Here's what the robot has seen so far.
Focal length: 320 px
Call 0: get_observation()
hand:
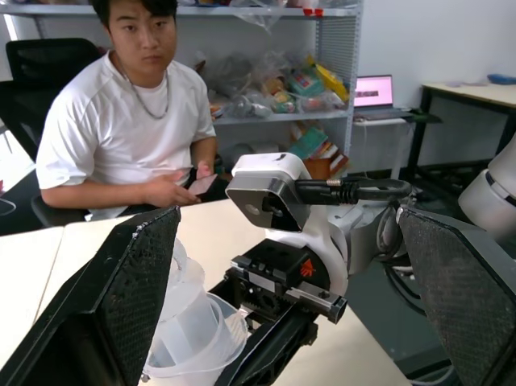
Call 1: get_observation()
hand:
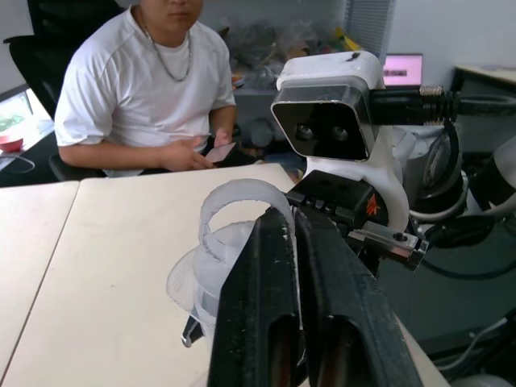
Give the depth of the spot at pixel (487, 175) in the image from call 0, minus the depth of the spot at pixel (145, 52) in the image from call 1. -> -48.9 cm
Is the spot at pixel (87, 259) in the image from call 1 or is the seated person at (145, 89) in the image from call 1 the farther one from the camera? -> the seated person at (145, 89) in the image from call 1
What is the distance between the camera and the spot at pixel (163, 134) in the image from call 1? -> 89.4 cm
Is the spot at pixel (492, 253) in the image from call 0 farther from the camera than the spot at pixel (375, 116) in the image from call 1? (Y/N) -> N
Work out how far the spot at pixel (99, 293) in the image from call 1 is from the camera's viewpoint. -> 34.8 cm
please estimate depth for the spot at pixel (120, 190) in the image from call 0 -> 84.7 cm
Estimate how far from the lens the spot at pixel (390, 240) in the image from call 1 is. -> 13.2 cm
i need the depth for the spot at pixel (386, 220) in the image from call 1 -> 16.5 cm
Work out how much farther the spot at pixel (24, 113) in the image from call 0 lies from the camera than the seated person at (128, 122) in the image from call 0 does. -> 14.7 cm
